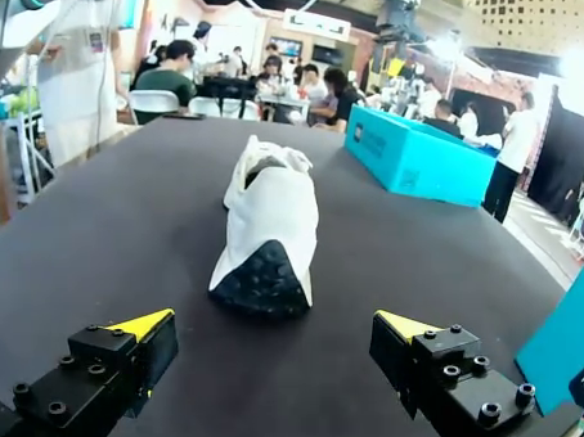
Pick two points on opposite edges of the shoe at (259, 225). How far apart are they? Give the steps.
Actual size ~ 7.6 cm
Opposite edges: (227, 220), (317, 236)
Size in the image = sqrt((317 - 227)**2 + (236 - 220)**2) = 91 px
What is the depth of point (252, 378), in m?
0.169
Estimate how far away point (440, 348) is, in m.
0.061
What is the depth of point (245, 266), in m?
0.201
